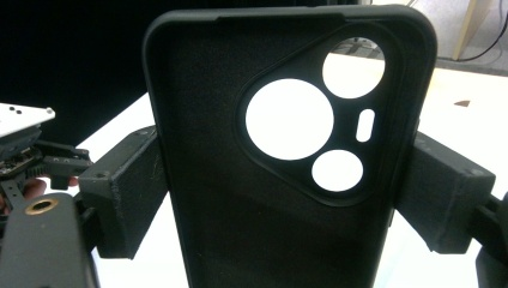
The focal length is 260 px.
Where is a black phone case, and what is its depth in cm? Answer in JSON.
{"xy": [273, 232], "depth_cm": 9.5}
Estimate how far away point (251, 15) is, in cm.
7.0
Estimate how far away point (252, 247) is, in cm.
9.8
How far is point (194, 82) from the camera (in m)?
0.078
